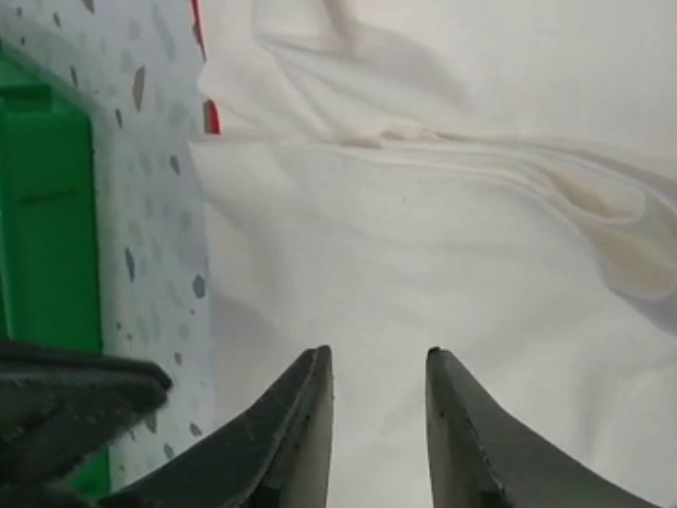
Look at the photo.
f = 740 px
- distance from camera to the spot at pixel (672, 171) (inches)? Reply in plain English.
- The distance from the camera to the spot at pixel (672, 171) is 7.0 inches.
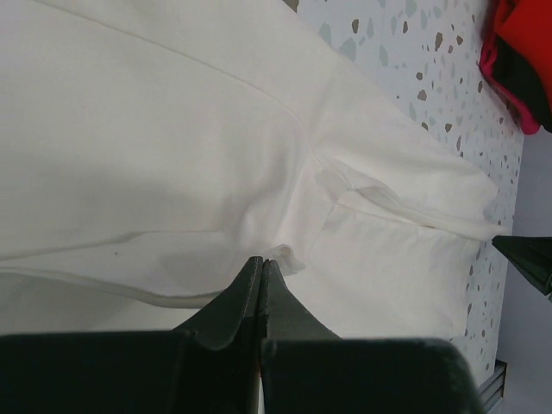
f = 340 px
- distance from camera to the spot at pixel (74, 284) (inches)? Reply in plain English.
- The distance from the camera to the spot at pixel (74, 284) is 6.0 inches.
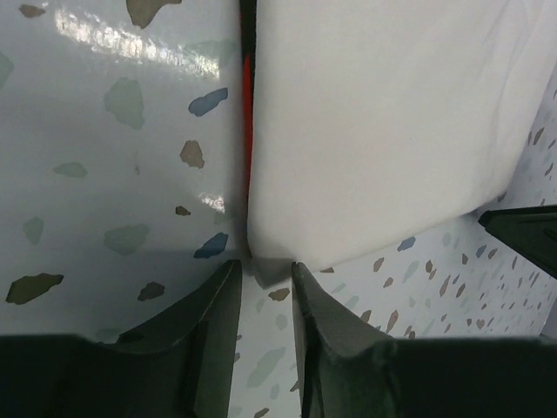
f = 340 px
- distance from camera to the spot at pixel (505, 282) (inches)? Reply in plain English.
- The distance from the camera to the spot at pixel (505, 282) is 15.7 inches.
